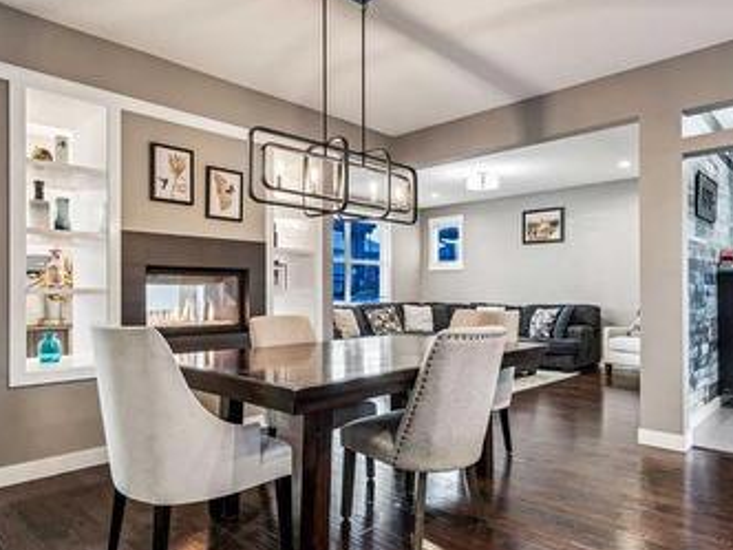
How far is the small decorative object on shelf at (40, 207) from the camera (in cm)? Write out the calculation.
Endpoints: (40, 180), (37, 228)
Real size ≈ 29.9 cm
Apparent size = sqrt((40 - 37)^2 + (228 - 180)^2) = 48 px
Focal length ≈ 520 px
Distance = focal length * real size / apparent size = 520 * 29.9 / 48 = 323.9 cm
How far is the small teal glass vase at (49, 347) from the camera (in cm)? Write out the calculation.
Endpoints: (49, 330), (49, 364)
Real size ≈ 21.3 cm
Apparent size = 364 - 330 = 34 px
Distance = focal length * real size / apparent size = 520 * 21.3 / 34 = 325.8 cm
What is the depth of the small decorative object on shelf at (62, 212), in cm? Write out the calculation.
Endpoints: (62, 197), (62, 231)
Real size ≈ 21.2 cm
Apparent size = 231 - 197 = 34 px
Distance = focal length * real size / apparent size = 520 * 21.2 / 34 = 324.2 cm
